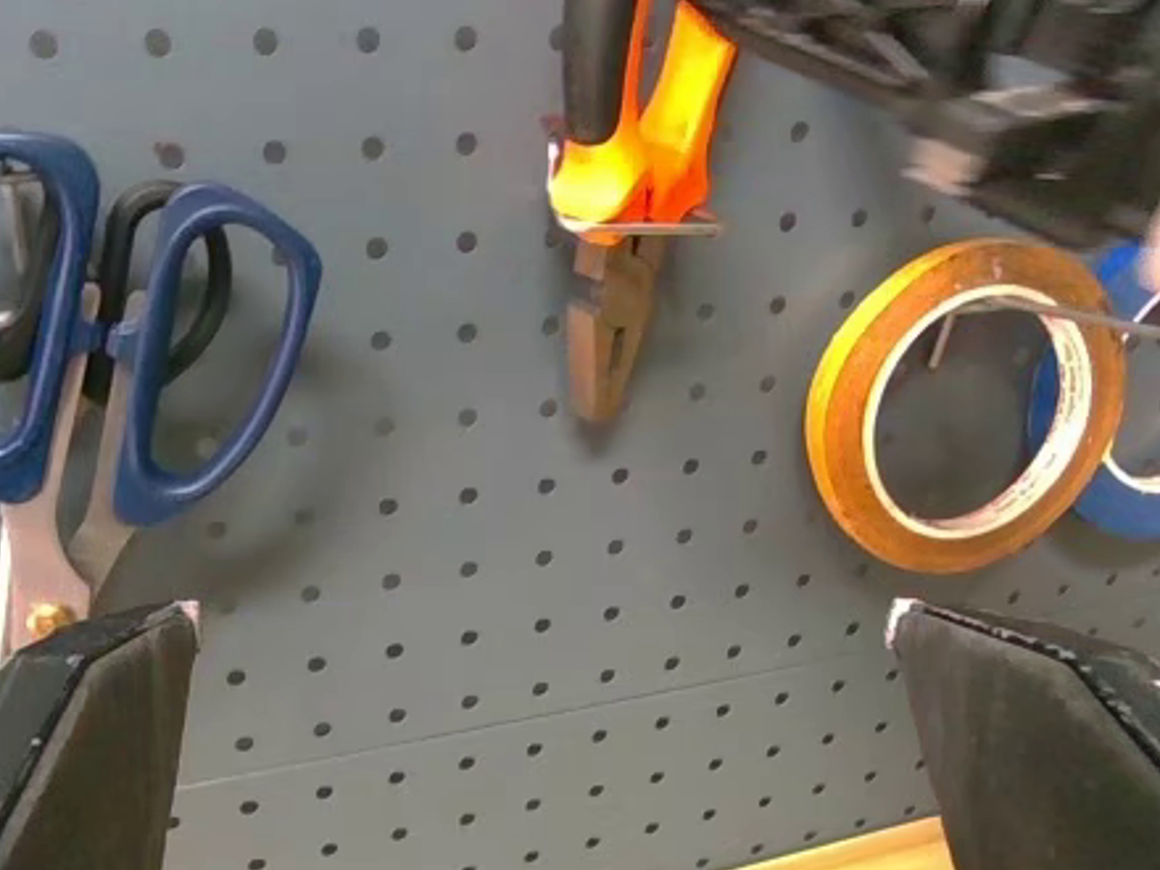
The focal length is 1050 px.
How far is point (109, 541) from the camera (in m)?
0.273
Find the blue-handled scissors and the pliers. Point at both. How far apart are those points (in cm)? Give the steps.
Blue-handled scissors: pixel (51, 576), depth ≈ 26.9 cm
Pliers: pixel (626, 167), depth ≈ 25.3 cm
Offset across the image ≈ 17.8 cm
Depth offset = 26.9 - 25.3 = 1.6 cm
Distance = √(offset across the image² + depth offset²) = √(17.8² + 1.6²) = 17.9 cm
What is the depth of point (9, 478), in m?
0.248
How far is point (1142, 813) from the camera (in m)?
0.070
